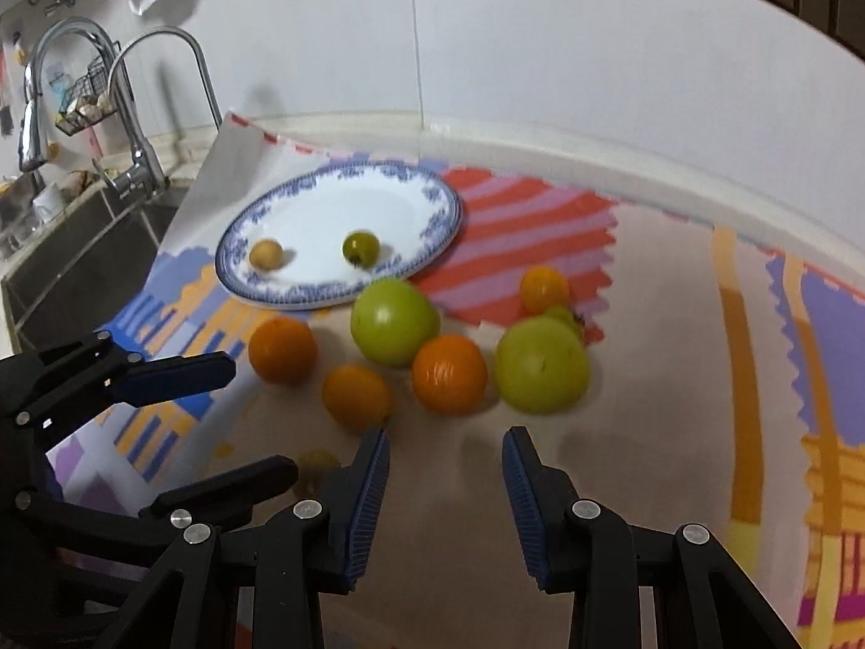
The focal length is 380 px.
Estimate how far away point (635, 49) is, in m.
0.221
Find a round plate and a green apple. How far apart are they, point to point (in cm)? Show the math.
Round plate: pixel (396, 200), depth: about 33.8 cm
Green apple: pixel (393, 318), depth: about 19.3 cm
Difference across the image: about 11.8 cm
Depth difference = 33.8 - 19.3 = 14.5 cm
Total distance = sqrt(difference across the image^2 + depth difference^2) = sqrt(11.8^2 + 14.5^2) = 18.7 cm
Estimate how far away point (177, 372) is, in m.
0.132
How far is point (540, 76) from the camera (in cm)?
27.8
